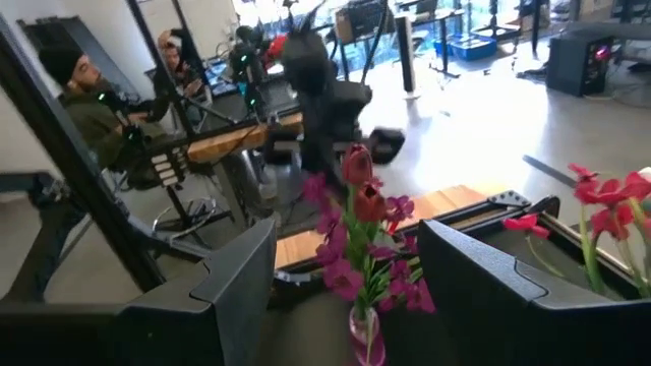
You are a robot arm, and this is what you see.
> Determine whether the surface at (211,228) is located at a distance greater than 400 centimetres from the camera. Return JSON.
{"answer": false}
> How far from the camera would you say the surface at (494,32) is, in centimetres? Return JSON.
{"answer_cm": 417.8}
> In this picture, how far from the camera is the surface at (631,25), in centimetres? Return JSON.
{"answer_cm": 252.0}
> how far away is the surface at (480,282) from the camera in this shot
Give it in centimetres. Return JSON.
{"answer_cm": 7.2}
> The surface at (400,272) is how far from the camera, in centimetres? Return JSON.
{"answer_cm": 32.4}
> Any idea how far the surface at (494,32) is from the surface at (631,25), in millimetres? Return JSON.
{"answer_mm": 1809}
